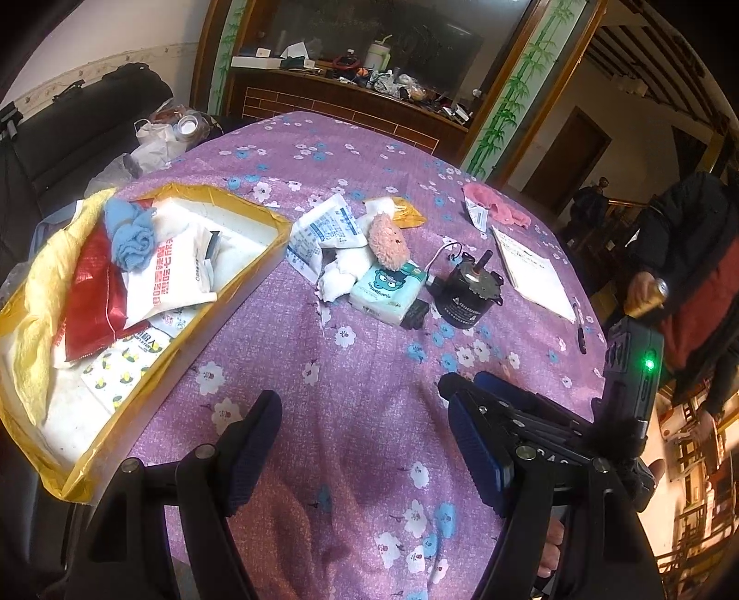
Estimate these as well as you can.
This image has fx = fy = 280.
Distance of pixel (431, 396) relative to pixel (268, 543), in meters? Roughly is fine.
Roughly 0.18 meters in a straight line.
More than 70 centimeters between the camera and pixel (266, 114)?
yes
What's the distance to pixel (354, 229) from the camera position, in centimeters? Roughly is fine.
The depth is 28 centimeters.
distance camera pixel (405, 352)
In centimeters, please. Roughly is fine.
The camera is 26 centimeters from pixel (405, 352).
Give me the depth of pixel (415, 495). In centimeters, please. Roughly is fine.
About 17 centimeters from the camera.
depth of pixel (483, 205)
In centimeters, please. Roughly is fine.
That's 57 centimeters.
